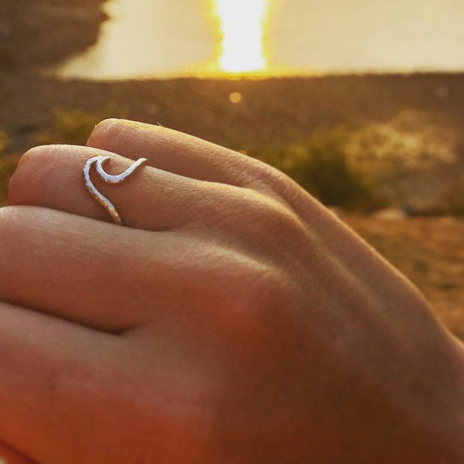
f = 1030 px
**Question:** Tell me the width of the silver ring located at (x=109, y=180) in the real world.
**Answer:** 1.5 cm

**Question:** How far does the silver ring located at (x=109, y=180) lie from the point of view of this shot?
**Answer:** 23.6 cm

